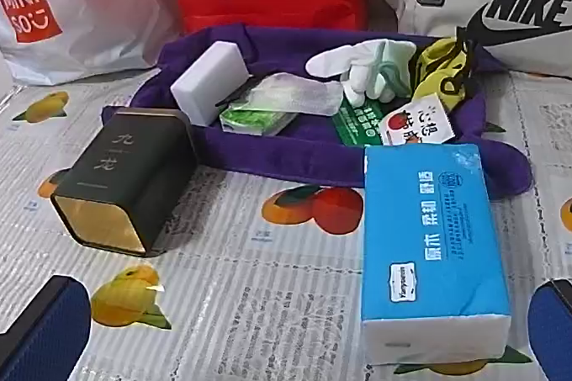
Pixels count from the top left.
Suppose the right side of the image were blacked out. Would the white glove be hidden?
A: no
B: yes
B
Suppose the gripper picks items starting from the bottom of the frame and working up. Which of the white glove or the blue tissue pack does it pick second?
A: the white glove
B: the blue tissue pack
A
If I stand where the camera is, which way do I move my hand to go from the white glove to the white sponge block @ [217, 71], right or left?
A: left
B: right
A
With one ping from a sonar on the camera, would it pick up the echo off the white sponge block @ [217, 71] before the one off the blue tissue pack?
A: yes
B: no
B
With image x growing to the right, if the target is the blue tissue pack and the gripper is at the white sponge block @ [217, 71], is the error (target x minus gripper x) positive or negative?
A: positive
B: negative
A
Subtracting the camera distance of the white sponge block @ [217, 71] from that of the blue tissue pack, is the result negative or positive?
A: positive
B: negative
B
